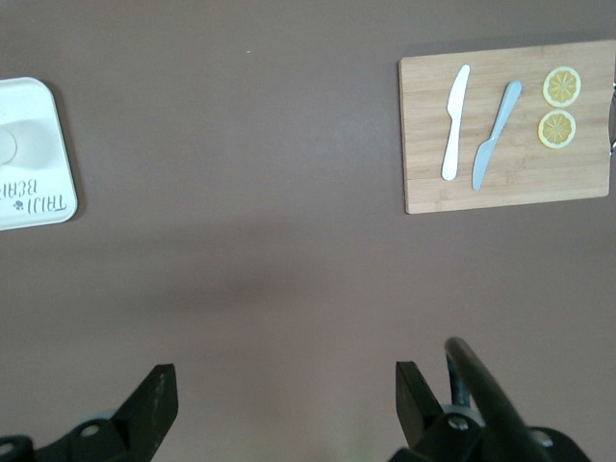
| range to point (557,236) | 61.8 centimeters |
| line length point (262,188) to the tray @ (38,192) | 35.5 centimeters |
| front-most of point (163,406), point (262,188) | Point (163,406) |
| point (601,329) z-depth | 64.6 centimeters |
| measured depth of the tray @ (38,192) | 58.6 centimeters |
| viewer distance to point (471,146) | 57.8 centimeters |
